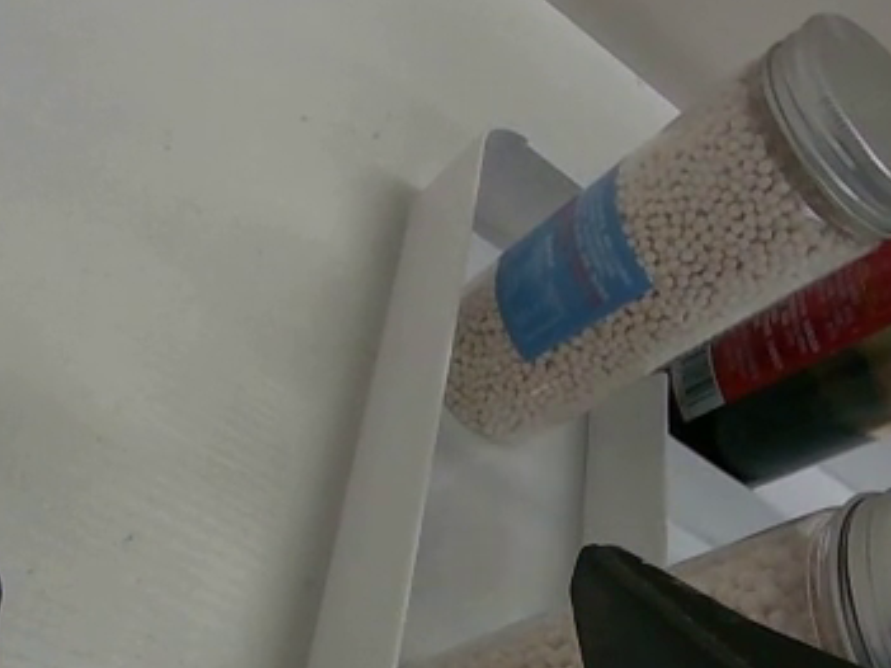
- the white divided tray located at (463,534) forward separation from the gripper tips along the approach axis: 10.3 cm
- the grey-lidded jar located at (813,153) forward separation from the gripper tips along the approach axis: 12.1 cm
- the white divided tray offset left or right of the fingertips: 5.4 cm to the right
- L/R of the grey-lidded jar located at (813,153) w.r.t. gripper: Right
